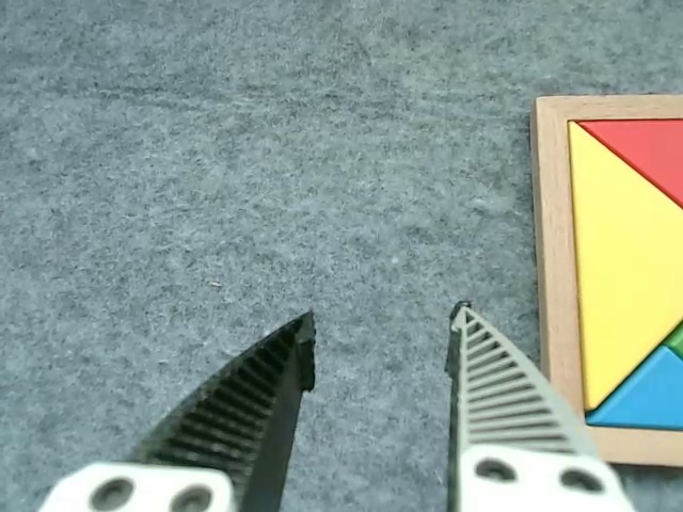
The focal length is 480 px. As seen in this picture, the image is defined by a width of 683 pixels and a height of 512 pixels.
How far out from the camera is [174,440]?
8.4cm

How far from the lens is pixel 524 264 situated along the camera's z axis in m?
0.170

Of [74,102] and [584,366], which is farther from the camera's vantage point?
[74,102]

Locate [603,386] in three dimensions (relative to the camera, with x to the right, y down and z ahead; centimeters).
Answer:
(8.1, 4.0, 14.9)

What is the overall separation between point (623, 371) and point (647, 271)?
0.109 ft

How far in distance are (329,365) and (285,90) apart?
11.3 cm

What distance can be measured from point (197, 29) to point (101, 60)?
45mm

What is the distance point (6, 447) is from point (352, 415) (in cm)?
12.9

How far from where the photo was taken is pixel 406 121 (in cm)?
18.9

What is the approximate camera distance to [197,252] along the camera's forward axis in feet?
0.613

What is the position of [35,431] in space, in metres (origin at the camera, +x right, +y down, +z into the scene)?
(-0.112, 0.065, 0.177)

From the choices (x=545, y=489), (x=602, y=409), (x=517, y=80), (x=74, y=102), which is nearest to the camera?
(x=545, y=489)

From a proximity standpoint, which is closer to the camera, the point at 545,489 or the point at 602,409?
the point at 545,489

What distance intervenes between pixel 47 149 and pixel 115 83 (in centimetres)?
4.0

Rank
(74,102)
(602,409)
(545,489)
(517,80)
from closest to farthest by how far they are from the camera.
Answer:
(545,489)
(602,409)
(517,80)
(74,102)

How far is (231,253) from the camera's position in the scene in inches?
7.28

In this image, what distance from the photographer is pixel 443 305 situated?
170 mm

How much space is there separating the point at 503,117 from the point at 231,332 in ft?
0.428

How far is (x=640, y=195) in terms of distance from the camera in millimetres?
162

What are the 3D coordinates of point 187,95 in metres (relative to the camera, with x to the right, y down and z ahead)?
(-0.065, -0.068, 0.205)

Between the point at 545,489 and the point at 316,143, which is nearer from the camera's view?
the point at 545,489

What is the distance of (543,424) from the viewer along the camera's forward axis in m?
0.081

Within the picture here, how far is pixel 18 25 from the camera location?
222 millimetres
